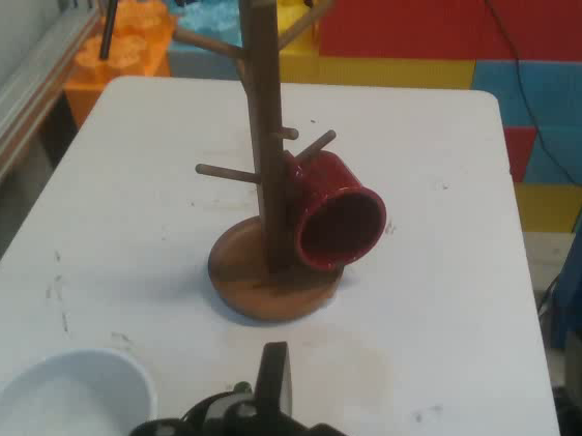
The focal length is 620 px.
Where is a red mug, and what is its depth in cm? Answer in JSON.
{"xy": [339, 216], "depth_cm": 66.4}
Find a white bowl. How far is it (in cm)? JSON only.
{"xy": [56, 427], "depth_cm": 55.1}
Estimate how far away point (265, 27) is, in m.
0.476
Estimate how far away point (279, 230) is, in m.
0.634
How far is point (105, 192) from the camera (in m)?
0.777
